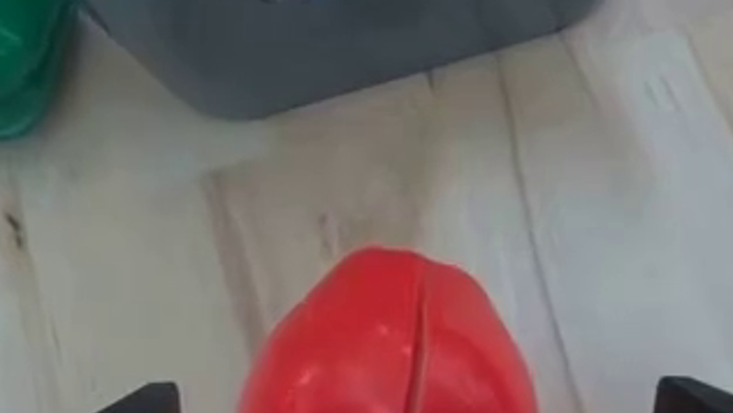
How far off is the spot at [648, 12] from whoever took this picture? About 20.2 cm.
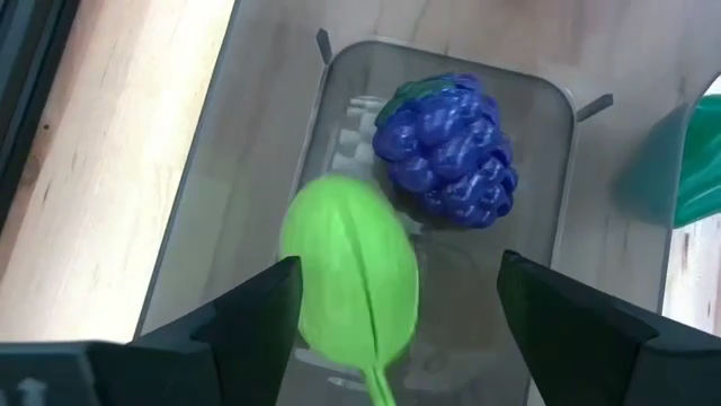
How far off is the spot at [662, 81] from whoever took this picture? About 17.7 cm.
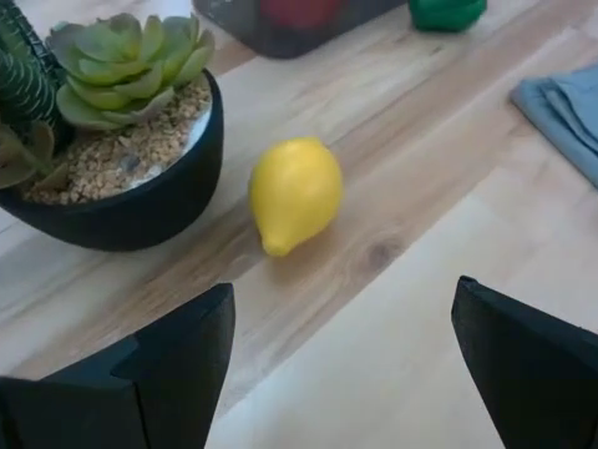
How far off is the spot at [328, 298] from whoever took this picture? About 18.4 cm.
